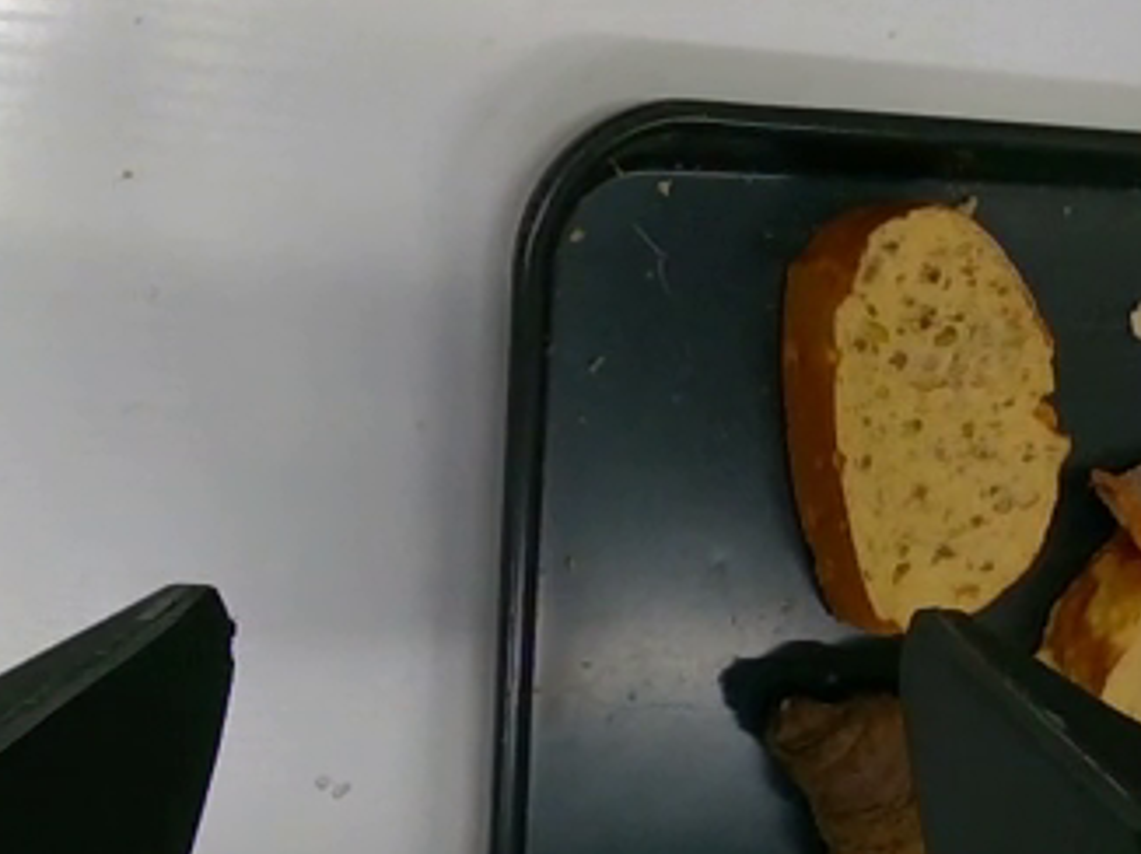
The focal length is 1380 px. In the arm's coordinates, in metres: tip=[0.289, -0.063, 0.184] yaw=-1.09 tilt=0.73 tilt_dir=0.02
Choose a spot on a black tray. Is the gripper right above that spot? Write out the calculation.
Black tray: at (1069, 141)
Where the gripper would land: (297, 369)
Gap right in the picture: about 0.189 m
Gap up in the picture: about 0.051 m
Picture right, in the arm's axes = (cos(yaw), sin(yaw)) = (cos(-1.09), sin(-1.09)) = (0.462, -0.887)
Picture up, in the arm's axes = (-sin(yaw), cos(yaw)) = (0.887, 0.462)
Move = gap right * picture right + gap up * picture up = 0.189 * (0.462, -0.887) + 0.051 * (0.887, 0.462) = (0.133, -0.144) m
New position = tip + move = (0.289, -0.063) + (0.133, -0.144) = (0.422, -0.207) m
Length of the move = sqrt(0.133^2 + (-0.144)^2) = 0.196 m
Lined up (within 0.02 m)? 0.196 >= 0.02, so no
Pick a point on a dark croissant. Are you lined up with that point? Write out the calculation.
Dark croissant: at (855, 792)
Where the gripper would land: (297, 369)
Gap right in the picture: about 0.133 m
Gap up in the picture: about -0.115 m
Picture right, in the arm's axes = (cos(yaw), sin(yaw)) = (cos(-1.09), sin(-1.09)) = (0.462, -0.887)
Picture up, in the arm's axes = (-sin(yaw), cos(yaw)) = (0.887, 0.462)
Move = gap right * picture right + gap up * picture up = 0.133 * (0.462, -0.887) + (-0.115) * (0.887, 0.462) = (-0.041, -0.171) m
New position = tip + move = (0.289, -0.063) + (-0.041, -0.171) = (0.248, -0.234) m
Length of the move = sqrt((-0.041)^2 + (-0.171)^2) = 0.176 m
Lined up (within 0.02 m)? 0.176 >= 0.02, so no
